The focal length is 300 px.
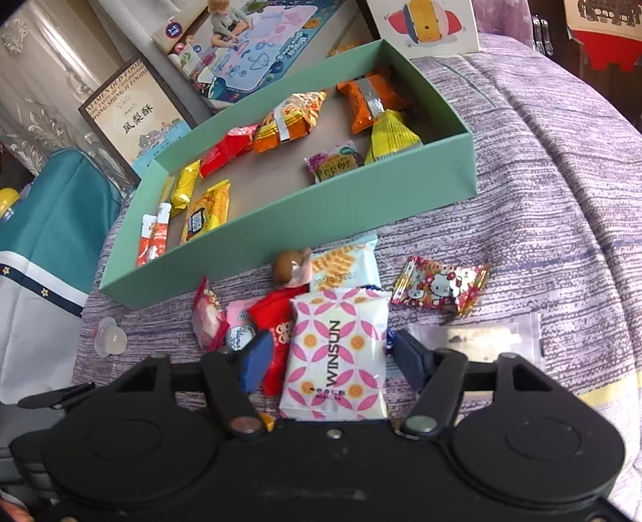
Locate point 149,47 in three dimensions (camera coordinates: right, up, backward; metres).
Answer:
(-0.318, 0.378, -0.338)

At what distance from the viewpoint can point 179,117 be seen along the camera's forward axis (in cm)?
46.6

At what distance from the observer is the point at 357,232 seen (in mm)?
222

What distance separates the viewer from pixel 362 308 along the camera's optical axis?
0.535 ft

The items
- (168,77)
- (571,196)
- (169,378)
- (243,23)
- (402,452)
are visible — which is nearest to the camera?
(402,452)

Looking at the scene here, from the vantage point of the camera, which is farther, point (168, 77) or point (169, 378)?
point (168, 77)

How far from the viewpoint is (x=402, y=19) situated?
0.945 ft

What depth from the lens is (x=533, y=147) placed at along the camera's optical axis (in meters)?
0.192

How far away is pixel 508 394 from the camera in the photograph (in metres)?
0.060

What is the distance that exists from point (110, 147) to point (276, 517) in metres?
0.631

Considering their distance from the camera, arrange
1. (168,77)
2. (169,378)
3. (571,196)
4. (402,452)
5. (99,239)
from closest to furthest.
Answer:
1. (402,452)
2. (169,378)
3. (571,196)
4. (168,77)
5. (99,239)

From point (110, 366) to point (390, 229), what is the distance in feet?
1.154

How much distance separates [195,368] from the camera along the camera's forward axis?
85 millimetres

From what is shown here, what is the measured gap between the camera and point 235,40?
35.3 centimetres

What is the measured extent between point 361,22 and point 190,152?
1.086ft

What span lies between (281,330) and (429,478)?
6.01 inches

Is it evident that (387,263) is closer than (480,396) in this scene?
No

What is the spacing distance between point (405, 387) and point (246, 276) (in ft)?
0.526

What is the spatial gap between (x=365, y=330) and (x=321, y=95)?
0.952 ft

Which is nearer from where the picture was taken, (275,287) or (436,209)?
(436,209)

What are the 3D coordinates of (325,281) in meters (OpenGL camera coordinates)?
(-0.005, -0.010, -0.189)

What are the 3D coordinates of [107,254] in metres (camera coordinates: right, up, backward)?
(-0.389, 0.018, -0.408)

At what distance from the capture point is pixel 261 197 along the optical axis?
0.290m
